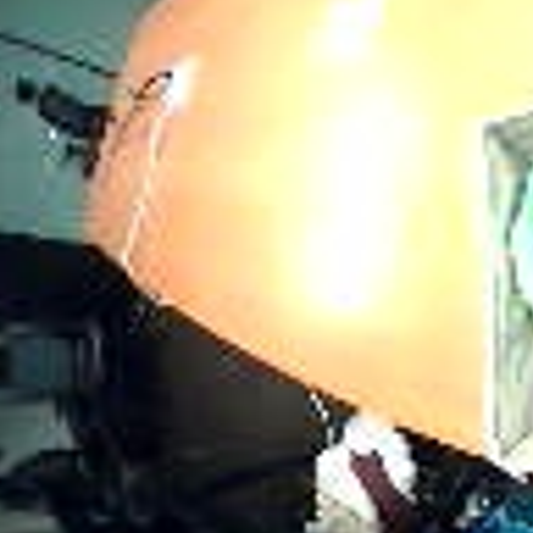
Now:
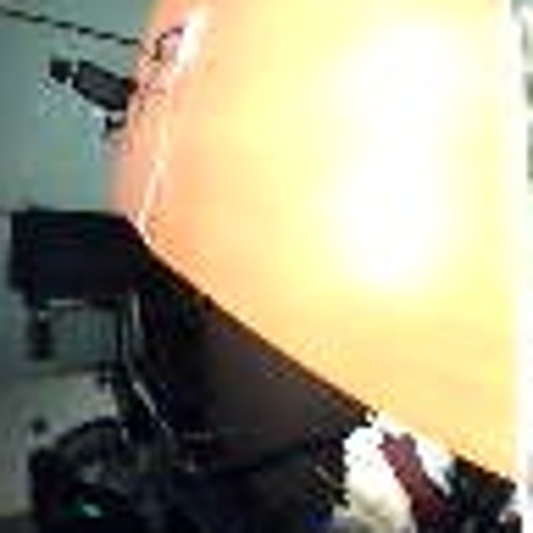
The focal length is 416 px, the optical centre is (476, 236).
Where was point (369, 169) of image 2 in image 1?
[362, 223]
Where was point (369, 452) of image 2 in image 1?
[337, 470]
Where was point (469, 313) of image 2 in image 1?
[442, 332]
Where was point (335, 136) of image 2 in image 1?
[332, 194]
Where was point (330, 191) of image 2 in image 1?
[327, 238]
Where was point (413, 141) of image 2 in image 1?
[399, 204]
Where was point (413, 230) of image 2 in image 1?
[399, 271]
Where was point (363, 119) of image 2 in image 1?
[357, 183]
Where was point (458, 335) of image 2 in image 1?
[434, 348]
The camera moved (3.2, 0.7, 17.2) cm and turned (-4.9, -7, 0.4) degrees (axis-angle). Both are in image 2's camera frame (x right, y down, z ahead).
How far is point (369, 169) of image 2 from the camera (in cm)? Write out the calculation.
Same point in image 1: (362, 223)
Lens distortion: small
Corrected for the turn = (362, 223) rotated by (4.9, 7, -0.4) degrees = (414, 189)
Shift in x = 414 - 369 = 45 px
Pixels from centre = 414 - 476 = -62 px
Depth = (focal length × move right - pixels from centre × move ahead) / shift = (416 × 3.2 - (-62) × 17.2) / 45 = (1331.2 - (-1066.4)) / 45 = 2397.6 / 45 = 53.3 cm
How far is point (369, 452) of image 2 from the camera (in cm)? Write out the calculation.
Same point in image 1: (337, 470)
Lens distortion: too large to triangulate
Depth ≈ 108.5 cm
